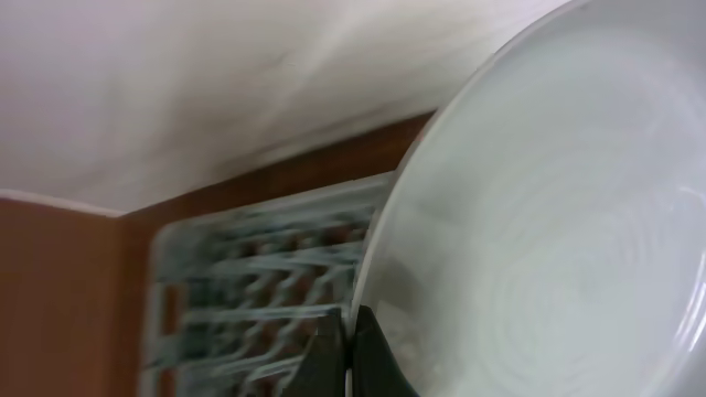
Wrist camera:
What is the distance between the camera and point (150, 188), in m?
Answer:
0.572 metres.
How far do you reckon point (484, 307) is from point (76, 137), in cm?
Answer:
47.3 centimetres.
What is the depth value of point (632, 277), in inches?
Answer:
5.2 inches.
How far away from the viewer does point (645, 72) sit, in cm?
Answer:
11.4 centimetres.
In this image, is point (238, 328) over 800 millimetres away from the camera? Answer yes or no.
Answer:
No.
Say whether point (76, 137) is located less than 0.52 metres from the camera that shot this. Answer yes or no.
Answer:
Yes.
